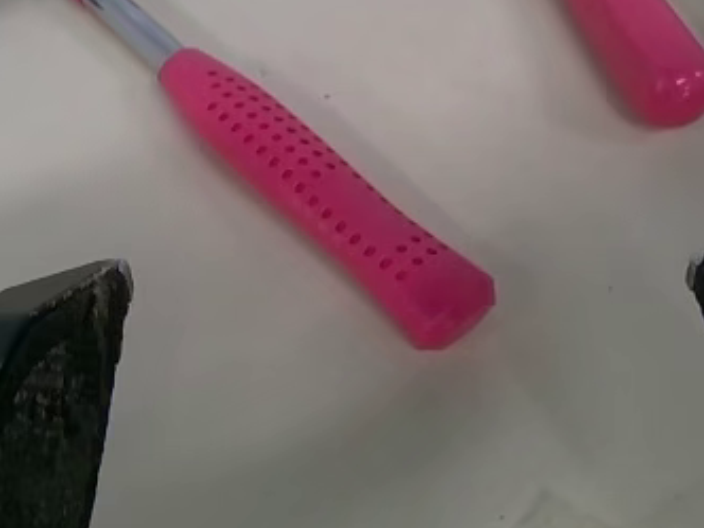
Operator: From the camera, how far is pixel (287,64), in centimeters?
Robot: 20.7 centimeters
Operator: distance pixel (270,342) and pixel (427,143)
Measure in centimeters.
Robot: 6.4 centimeters
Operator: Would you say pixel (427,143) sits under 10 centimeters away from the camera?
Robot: no
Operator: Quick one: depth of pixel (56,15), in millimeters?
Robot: 212 millimeters
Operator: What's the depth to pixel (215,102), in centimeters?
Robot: 18.6 centimeters
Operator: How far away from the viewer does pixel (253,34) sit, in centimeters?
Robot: 21.1 centimeters
